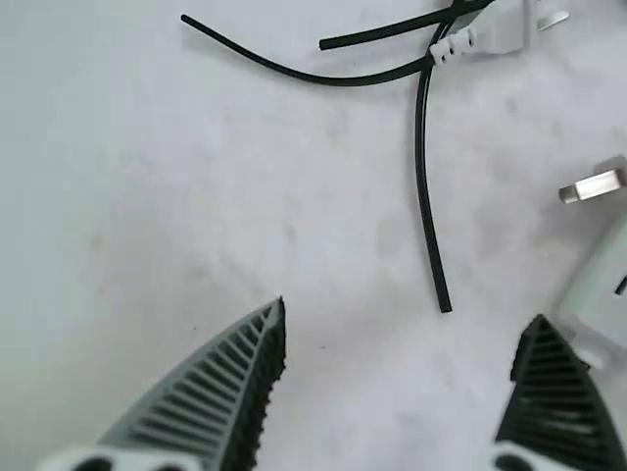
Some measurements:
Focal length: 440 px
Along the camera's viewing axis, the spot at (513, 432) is 8.5 centimeters out.
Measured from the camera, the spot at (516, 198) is 15.2 centimeters away.
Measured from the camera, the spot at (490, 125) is 15.7 centimeters away.
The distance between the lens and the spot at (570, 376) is 9.2 centimeters.
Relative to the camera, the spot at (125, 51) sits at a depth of 19.6 centimeters.
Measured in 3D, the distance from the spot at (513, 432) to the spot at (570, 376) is 1.8 centimeters.
